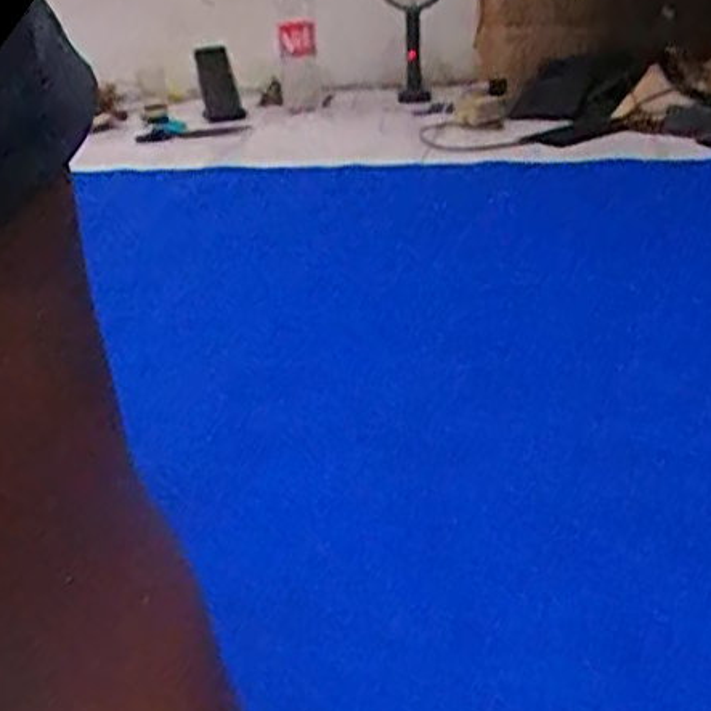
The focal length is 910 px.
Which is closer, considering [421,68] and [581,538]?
[581,538]

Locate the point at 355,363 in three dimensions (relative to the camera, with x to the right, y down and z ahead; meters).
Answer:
(0.000, 0.017, 1.887)

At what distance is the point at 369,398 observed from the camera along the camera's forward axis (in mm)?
1860

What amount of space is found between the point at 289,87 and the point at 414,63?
0.821 ft

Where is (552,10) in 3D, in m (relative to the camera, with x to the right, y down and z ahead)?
(0.326, -0.570, 1.496)

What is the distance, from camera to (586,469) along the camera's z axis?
1.517 meters

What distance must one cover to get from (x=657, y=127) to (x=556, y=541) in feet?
2.293

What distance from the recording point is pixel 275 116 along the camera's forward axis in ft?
5.946

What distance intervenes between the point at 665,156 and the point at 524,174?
0.792 feet

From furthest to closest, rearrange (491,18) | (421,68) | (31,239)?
(421,68), (491,18), (31,239)

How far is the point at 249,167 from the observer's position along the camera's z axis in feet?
6.197

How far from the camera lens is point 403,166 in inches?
64.11

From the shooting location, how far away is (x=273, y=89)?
5.911 feet

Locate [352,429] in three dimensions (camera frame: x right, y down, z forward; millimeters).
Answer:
(-6, 149, 1843)

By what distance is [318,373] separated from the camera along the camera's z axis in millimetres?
1933

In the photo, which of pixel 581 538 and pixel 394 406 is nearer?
pixel 581 538

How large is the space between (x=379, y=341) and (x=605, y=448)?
510mm

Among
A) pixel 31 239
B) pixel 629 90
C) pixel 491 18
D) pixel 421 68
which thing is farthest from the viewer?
pixel 421 68

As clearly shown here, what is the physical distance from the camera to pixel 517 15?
62.58 inches

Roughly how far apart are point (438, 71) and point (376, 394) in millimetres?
643

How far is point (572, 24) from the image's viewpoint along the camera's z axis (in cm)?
148.9

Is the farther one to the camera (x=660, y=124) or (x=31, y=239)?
(x=660, y=124)

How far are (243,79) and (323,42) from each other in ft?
0.607
